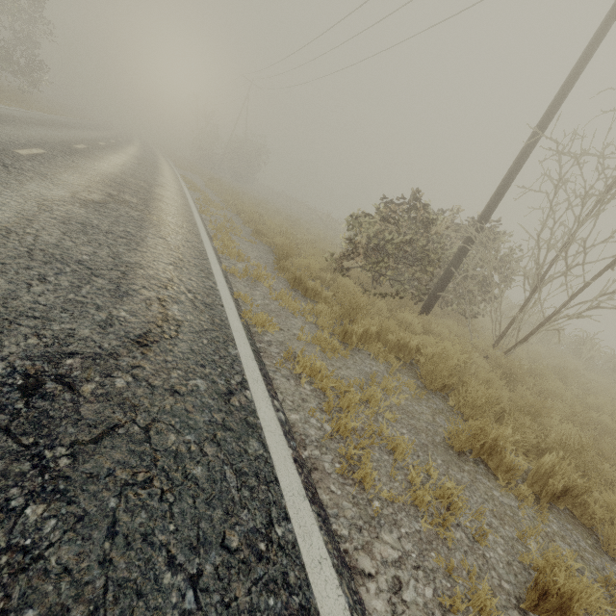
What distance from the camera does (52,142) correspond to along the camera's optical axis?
9.06 m

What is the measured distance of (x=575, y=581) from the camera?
1854 mm

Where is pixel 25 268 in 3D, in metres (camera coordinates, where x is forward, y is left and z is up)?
(2.66, 2.44, 0.35)

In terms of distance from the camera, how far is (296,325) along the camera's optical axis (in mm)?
4727

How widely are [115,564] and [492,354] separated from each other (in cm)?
782

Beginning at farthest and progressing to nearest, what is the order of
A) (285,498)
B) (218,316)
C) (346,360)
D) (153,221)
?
1. (153,221)
2. (346,360)
3. (218,316)
4. (285,498)

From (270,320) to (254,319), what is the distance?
1.52ft

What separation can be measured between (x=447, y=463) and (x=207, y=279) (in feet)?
12.2

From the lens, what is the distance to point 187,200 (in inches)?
409

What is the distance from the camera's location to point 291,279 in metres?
6.39

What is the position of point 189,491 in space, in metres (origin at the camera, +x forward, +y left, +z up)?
(1.56, 0.60, -0.93)

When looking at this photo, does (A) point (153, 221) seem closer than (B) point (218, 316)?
No

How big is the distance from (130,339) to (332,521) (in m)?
1.96

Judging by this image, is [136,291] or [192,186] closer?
[136,291]

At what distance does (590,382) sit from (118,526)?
37.3 feet

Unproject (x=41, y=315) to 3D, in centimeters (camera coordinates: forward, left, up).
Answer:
(223, 193, -5)

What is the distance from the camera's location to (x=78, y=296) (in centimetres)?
263

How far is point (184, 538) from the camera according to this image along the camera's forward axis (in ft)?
4.48

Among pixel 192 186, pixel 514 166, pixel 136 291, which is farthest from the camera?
pixel 192 186

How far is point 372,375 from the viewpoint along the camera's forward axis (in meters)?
4.07

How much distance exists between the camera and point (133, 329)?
2562mm

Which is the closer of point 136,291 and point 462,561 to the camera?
point 462,561
